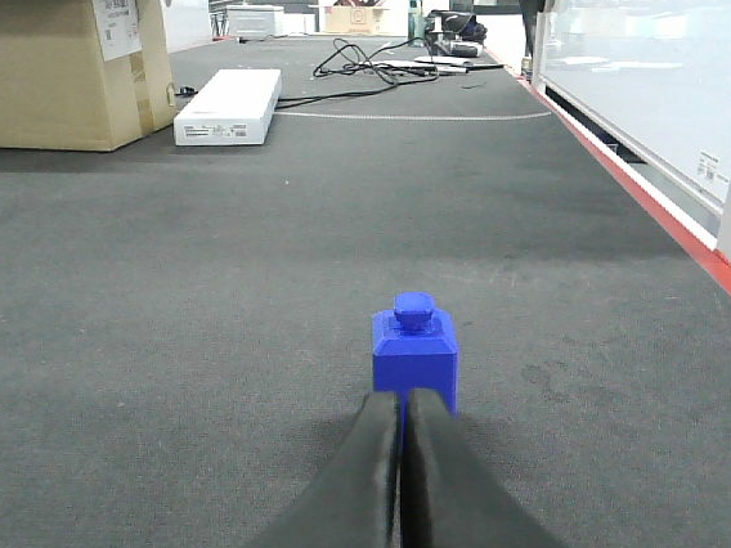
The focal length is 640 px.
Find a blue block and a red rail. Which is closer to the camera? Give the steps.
Blue block: at (415, 356), depth ≈ 33.7 cm
Red rail: at (712, 268), depth ≈ 61.2 cm
Comparison: 33.7 < 61.2
Answer: blue block
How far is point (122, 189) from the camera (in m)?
0.825
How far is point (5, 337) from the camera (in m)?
0.482
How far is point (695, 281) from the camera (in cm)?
58.4
